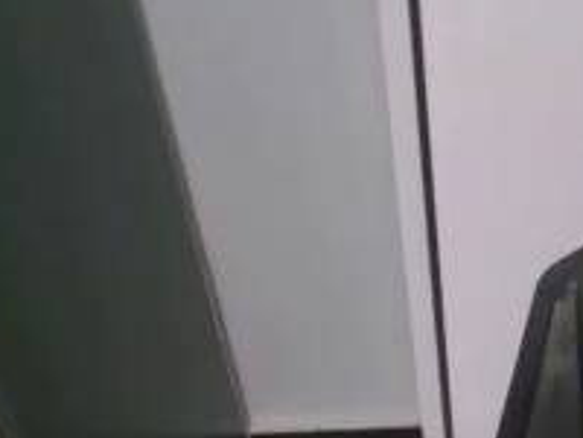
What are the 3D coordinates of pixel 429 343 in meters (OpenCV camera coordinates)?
(0.056, 0.050, 0.390)

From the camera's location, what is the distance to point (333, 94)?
25.36 inches

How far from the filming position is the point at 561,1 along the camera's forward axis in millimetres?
304

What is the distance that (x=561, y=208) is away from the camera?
348 mm

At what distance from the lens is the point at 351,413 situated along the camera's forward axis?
80.6cm

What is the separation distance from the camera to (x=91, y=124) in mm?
546

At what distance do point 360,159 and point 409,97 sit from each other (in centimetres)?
33.6

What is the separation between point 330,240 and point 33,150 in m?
0.271

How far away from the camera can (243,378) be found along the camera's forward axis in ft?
2.608

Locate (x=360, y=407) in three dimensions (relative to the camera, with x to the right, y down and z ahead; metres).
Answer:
(0.056, 0.155, 0.800)

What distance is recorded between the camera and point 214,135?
67.5cm

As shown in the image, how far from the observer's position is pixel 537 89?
0.322 m

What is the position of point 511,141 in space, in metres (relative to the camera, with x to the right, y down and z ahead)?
(0.076, -0.027, 0.334)

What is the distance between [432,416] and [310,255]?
314mm

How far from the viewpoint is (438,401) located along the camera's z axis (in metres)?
0.408
